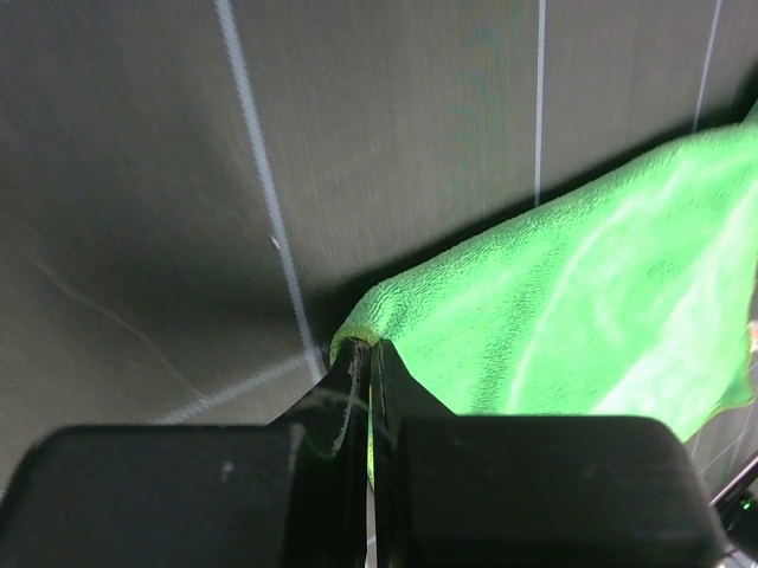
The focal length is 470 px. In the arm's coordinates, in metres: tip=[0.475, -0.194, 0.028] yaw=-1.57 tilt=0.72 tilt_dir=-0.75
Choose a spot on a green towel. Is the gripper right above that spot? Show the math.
Green towel: pixel (601, 302)
Spot straight below the gripper: (351, 328)
Error right in the picture ≈ 0.132 m
Error up in the picture ≈ -0.016 m (as if seen from straight overhead; perspective puts the point's pixel above the landing spot)
Picture right, in the arm's axes = (cos(yaw), sin(yaw)) = (cos(-1.57), sin(-1.57)) = (0.001, -1.000)
Picture up, in the arm's axes = (-sin(yaw), cos(yaw)) = (1.000, 0.001)
Move = error right × picture right + error up × picture up = 0.132 × (0.001, -1.000) + (-0.016) × (1.000, 0.001) = (-0.016, -0.132) m
Goal = tip + move = (0.475, -0.194) + (-0.016, -0.132) = (0.459, -0.326) m
Distance to move = √((-0.016)² + (-0.132)²) = 0.133 m
Lined up (within 0.02 m)? 0.133 ≥ 0.02, so no
